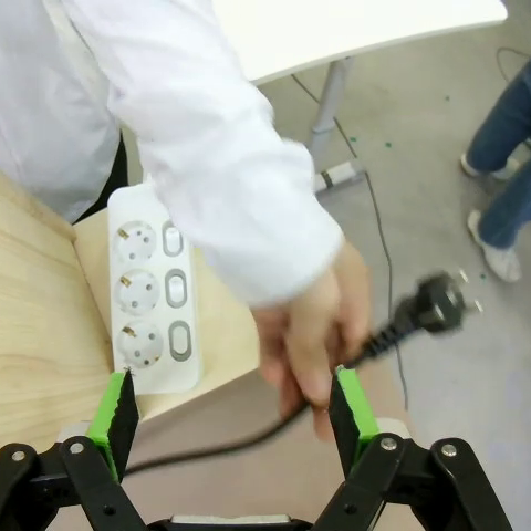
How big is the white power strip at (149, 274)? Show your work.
Actual size ≈ 17.2 cm
Edge pixels: (142, 185), (159, 392)
Size in the image = √((159 - 142)² + (392 - 185)²) = 208 px
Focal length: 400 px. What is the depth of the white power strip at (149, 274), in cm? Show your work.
Distance = focal length · actual size / size in the image = 400 · 17.2 / 208 = 33.1 cm
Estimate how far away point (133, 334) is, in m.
0.320
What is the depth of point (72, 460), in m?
0.086
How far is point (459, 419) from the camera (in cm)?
115.6
